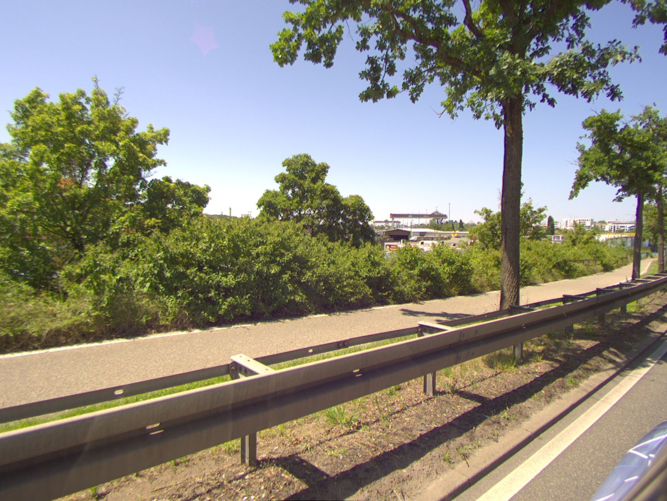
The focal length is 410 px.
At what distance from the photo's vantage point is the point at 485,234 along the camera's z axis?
79.1ft

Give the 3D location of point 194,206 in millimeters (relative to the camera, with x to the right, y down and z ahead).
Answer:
(-2997, -908, 8754)

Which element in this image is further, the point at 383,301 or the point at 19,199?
the point at 383,301

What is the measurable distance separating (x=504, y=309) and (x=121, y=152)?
6871 mm

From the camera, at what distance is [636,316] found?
8637mm

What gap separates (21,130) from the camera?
670 cm

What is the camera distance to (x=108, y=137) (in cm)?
749

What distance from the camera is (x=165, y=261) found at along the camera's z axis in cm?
626

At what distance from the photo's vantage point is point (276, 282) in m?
7.18

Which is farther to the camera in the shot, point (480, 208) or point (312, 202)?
point (480, 208)

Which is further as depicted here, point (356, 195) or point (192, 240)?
point (356, 195)

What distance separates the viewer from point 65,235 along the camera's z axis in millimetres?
7998

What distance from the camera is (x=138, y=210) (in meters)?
7.79

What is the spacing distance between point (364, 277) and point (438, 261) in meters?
3.22

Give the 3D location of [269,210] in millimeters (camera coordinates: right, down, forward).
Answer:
(-2343, -1422, 15028)

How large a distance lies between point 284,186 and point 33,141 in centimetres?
948

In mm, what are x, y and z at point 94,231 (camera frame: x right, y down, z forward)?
(-4402, -333, 7391)

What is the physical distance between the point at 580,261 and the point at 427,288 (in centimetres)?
1486

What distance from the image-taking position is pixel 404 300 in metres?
9.52

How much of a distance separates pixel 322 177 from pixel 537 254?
30.7 ft

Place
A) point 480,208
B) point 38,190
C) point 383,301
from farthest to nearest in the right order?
point 480,208 → point 383,301 → point 38,190

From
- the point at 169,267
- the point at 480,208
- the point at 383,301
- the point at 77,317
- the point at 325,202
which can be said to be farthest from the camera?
the point at 480,208

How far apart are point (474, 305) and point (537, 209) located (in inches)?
664
